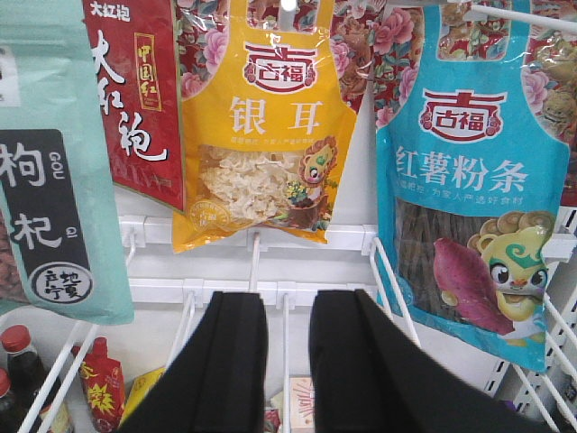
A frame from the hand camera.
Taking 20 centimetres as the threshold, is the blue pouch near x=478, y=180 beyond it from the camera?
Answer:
Yep
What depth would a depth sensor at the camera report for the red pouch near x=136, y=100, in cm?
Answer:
40.5 centimetres
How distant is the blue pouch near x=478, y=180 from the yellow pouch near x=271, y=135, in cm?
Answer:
19.7 centimetres
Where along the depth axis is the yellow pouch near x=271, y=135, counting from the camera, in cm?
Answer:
41.9 centimetres
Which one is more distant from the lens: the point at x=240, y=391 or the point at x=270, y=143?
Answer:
The point at x=270, y=143
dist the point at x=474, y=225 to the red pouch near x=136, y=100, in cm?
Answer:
34.0 centimetres
